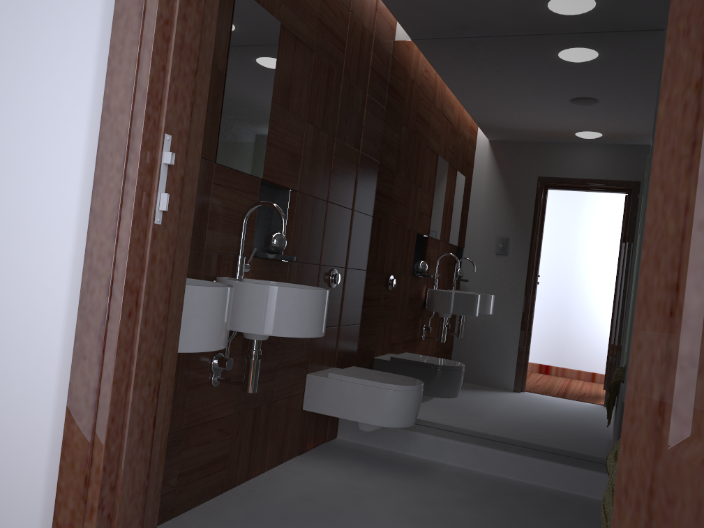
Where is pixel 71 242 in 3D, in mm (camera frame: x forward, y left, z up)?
(1012, 459, 35)

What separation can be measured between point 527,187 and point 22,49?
2.69 m

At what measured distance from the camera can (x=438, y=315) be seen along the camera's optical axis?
11.3 feet

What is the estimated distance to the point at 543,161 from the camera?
10.8 feet

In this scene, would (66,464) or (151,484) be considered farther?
(151,484)

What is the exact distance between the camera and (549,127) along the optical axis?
3.27 m

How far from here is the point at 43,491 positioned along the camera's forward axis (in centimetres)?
101

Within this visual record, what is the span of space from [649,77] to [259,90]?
1995 millimetres

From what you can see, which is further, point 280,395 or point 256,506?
point 280,395

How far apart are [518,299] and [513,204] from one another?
1.68 ft

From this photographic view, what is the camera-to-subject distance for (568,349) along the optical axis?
3.18m

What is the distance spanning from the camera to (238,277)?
2301 mm

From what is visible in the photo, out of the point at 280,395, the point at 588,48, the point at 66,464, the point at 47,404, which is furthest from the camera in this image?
the point at 588,48

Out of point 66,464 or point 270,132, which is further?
point 270,132

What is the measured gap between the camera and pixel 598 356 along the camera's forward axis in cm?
312

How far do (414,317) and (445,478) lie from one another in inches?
35.5

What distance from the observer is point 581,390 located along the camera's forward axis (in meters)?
3.15

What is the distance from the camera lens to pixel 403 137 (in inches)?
141

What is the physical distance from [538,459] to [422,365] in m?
0.78

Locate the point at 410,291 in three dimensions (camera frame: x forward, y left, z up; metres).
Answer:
(3.52, -0.33, -0.15)

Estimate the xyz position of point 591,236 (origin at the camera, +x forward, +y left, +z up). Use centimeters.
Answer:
(316, -122, 14)

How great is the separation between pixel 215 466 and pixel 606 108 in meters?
2.54

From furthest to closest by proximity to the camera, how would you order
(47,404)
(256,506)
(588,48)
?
(588,48) > (256,506) > (47,404)
